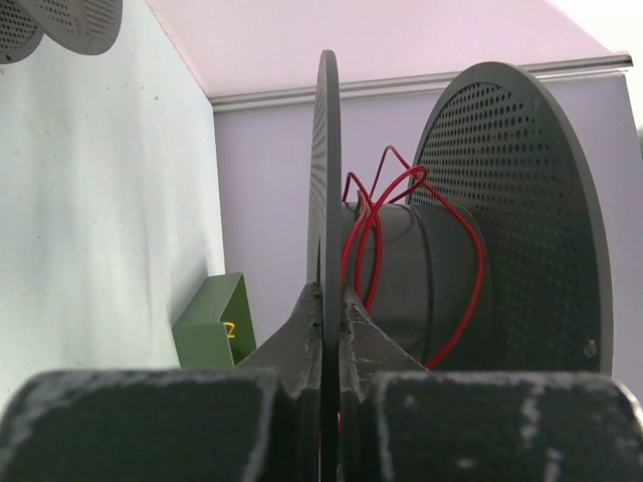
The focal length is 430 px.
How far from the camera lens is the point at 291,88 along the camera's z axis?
36.64 inches

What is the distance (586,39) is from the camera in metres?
0.846

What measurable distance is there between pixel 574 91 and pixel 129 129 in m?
0.918

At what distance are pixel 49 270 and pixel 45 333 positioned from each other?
48 mm

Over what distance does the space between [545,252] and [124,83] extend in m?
0.496

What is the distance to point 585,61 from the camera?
92.0 cm

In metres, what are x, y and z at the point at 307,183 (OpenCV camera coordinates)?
(-0.028, -0.124, 0.936)

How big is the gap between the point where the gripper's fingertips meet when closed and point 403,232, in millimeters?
53

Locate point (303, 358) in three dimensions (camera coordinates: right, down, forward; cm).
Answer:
(-0.3, 2.3, 8.3)

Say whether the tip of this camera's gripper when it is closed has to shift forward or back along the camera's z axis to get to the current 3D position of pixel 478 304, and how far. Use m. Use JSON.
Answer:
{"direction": "forward", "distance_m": 0.030}

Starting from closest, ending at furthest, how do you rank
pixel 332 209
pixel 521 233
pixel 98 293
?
pixel 332 209
pixel 521 233
pixel 98 293

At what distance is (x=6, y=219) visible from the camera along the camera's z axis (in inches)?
11.67

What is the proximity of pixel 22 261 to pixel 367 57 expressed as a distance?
0.716 meters

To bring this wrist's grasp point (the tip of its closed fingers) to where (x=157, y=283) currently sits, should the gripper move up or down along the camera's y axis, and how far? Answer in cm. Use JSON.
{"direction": "down", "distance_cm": 3.2}

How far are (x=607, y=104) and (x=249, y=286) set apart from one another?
883 mm

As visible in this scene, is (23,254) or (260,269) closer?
(23,254)

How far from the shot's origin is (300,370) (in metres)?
0.077

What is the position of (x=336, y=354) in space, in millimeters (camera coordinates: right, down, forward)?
(3, 24, 90)

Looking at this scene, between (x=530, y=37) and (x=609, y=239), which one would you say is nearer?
(x=530, y=37)

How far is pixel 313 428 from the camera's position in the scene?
0.051 meters

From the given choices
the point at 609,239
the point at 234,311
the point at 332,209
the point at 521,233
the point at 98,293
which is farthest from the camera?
the point at 609,239

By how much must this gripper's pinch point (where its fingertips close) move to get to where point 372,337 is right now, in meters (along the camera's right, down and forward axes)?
(0.007, 0.002, -0.054)

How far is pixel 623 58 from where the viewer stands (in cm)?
92.5

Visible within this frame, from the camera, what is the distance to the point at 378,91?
0.930 meters

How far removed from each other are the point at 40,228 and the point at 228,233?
59.7 cm

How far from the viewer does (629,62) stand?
927mm

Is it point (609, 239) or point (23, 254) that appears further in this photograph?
point (609, 239)
